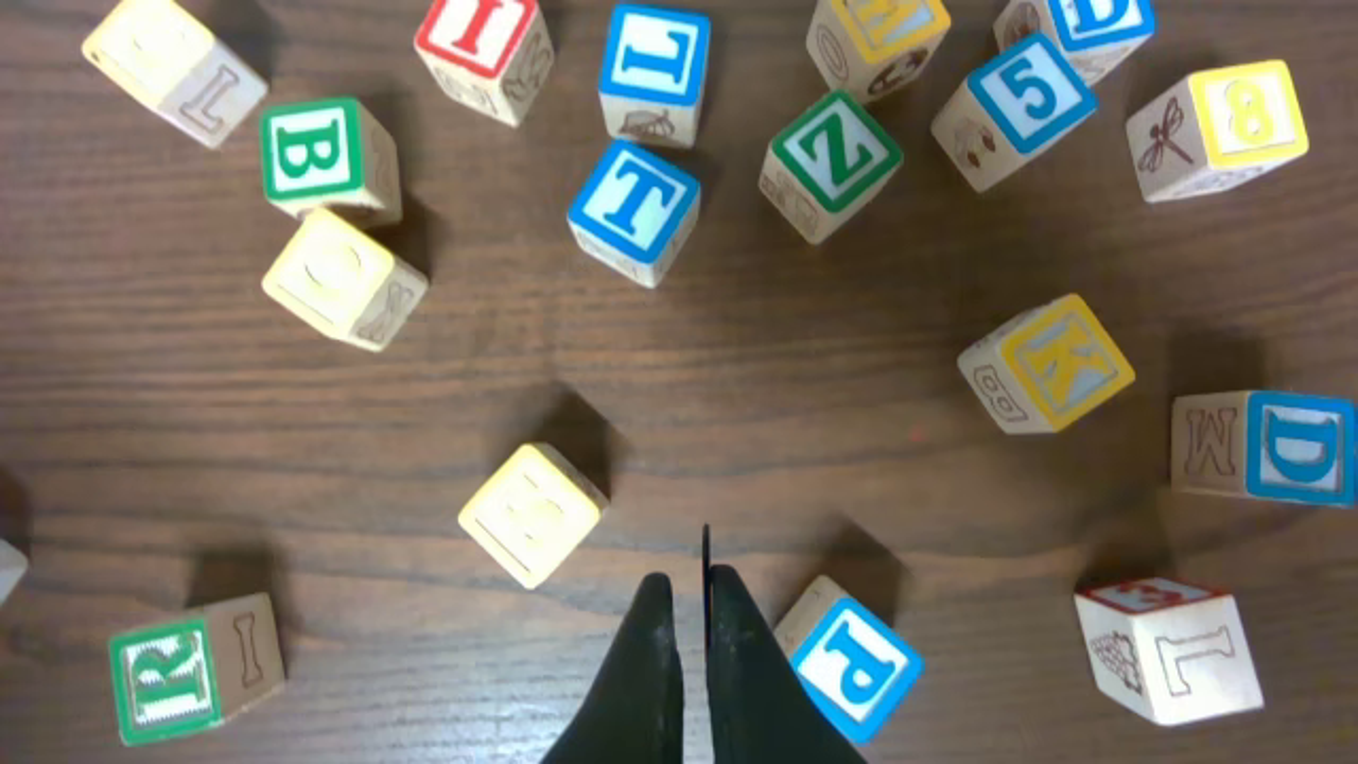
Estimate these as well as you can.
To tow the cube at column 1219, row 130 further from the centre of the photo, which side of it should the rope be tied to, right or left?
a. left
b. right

b

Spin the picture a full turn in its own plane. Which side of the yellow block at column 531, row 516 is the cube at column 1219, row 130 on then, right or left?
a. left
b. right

b

